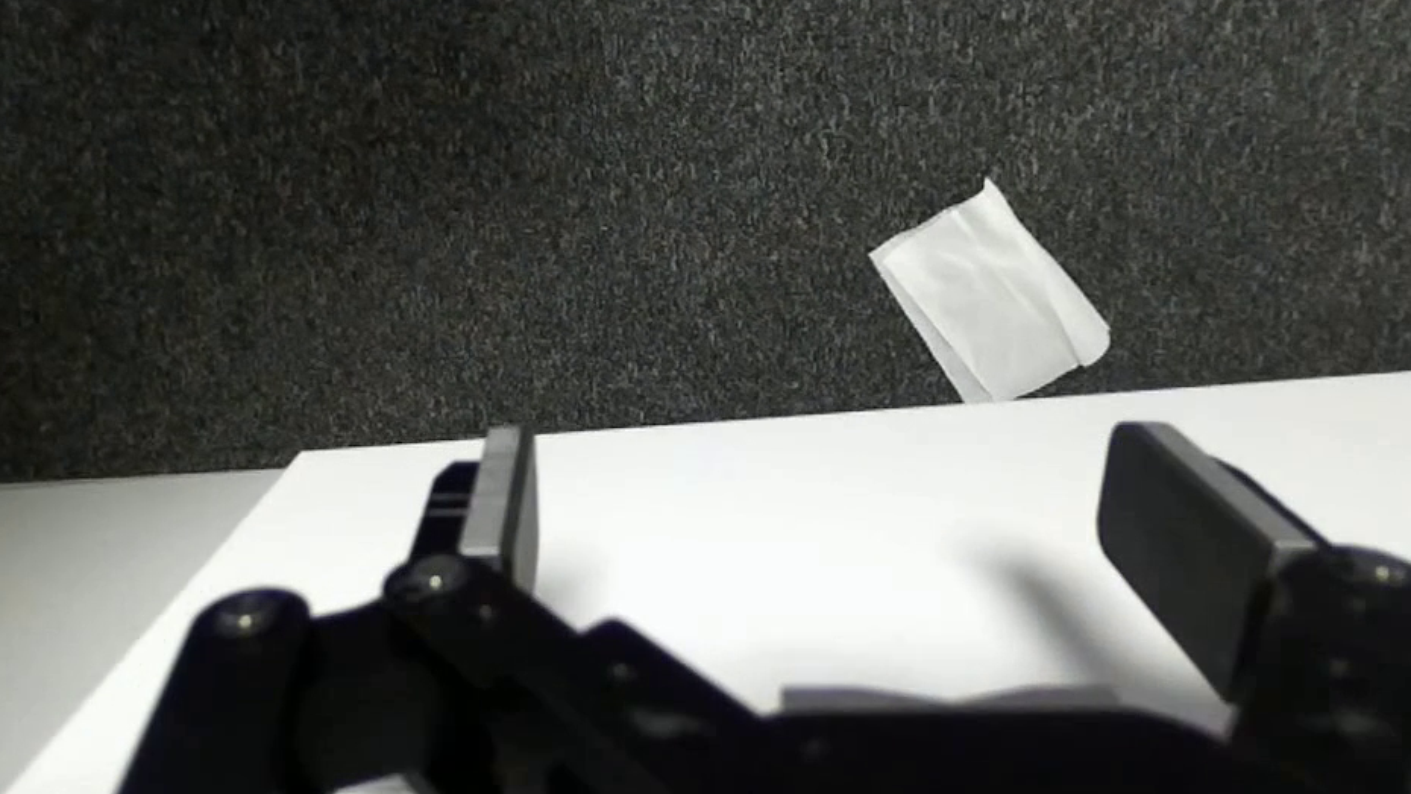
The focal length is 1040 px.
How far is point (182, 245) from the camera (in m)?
1.01
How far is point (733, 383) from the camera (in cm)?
102.6
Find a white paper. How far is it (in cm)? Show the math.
Pixel: (994, 298)
Edges: (926, 344), (1054, 259)
Size in the image = sqrt((1054 - 926)^2 + (344 - 259)^2) = 154 px
True size: about 14.0 cm
Distance = focal length * true size / size in the image = 1040 * 14.0 / 154 = 94.5 cm
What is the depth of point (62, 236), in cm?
100.9
